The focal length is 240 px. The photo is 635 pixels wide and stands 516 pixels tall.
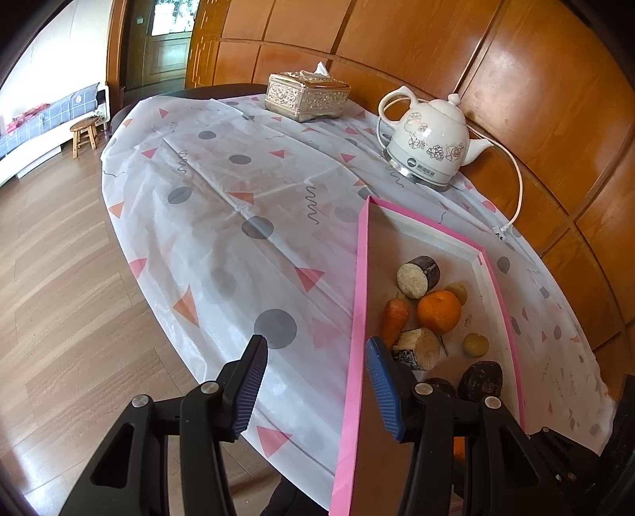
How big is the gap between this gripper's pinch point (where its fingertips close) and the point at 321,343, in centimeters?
4.7

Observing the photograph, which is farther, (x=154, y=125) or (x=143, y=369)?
(x=143, y=369)

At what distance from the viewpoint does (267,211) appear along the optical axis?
242mm

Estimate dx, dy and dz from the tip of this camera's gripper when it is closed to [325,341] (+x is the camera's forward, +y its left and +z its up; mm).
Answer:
(46, -8, -14)

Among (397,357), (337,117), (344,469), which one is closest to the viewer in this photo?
(344,469)

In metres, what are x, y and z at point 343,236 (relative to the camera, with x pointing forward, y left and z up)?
(0.253, -0.029, 0.041)

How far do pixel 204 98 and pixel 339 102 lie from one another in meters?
0.332

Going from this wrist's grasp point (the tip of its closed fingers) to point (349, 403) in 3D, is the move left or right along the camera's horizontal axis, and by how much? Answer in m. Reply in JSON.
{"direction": "right", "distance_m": 0.022}

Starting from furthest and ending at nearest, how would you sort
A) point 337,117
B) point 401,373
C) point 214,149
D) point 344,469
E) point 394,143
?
point 337,117 → point 394,143 → point 214,149 → point 344,469 → point 401,373

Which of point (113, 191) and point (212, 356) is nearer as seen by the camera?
point (212, 356)

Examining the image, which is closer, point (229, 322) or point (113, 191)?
point (229, 322)

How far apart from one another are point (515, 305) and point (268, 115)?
1.888 ft

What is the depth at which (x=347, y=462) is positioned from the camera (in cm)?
11.2

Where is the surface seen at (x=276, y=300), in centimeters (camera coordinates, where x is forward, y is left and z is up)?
(18.5, 3.0, -1.9)

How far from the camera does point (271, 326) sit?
0.173 meters

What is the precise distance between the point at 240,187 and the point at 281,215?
0.066m

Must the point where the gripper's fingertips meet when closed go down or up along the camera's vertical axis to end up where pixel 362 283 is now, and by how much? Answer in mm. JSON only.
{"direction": "up", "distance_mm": 29}

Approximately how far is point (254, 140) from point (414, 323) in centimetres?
35.0

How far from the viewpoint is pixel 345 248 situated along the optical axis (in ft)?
0.792

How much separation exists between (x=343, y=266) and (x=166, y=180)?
0.227 meters

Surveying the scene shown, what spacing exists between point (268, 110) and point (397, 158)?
312 mm

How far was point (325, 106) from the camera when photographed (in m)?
0.452

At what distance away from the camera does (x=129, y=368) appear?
0.573 metres

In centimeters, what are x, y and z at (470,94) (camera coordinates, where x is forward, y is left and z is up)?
(34.5, -34.6, 40.5)

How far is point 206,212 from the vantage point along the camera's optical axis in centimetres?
21.7

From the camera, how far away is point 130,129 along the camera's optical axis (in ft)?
0.857

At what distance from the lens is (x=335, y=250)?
0.774 ft
